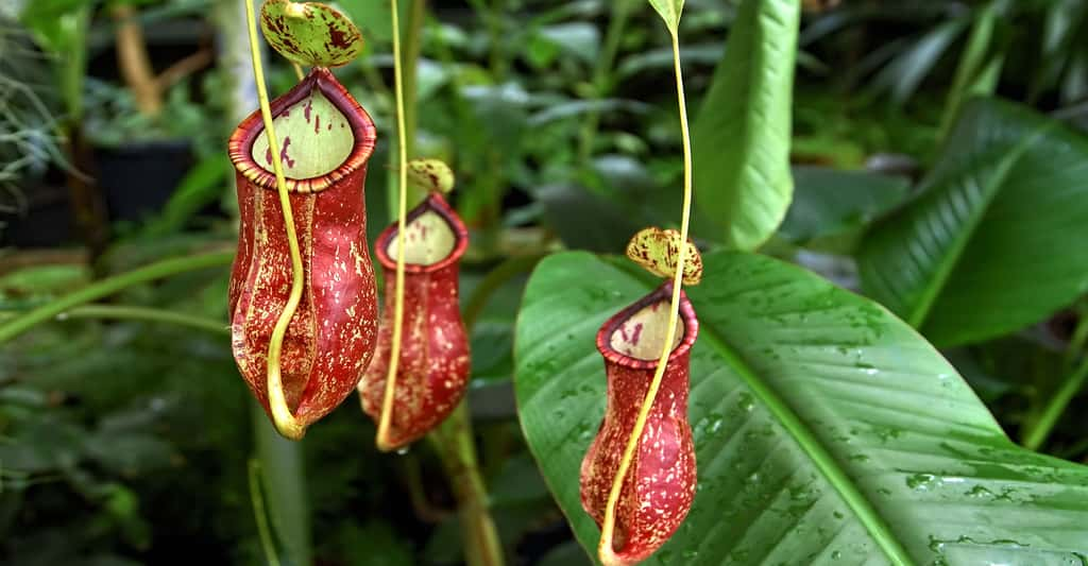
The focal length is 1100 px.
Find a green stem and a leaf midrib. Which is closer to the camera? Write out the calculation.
Green stem: at (143, 315), depth ~ 56.7 cm
Leaf midrib: at (968, 230), depth ~ 65.8 cm
Comparison: 56.7 < 65.8
Answer: green stem
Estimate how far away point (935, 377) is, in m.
0.428
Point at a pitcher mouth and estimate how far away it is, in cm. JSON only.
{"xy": [284, 103], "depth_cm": 37.6}
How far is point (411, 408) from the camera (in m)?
0.452
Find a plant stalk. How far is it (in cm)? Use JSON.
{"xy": [667, 347], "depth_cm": 34.5}
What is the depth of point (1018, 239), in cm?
63.5
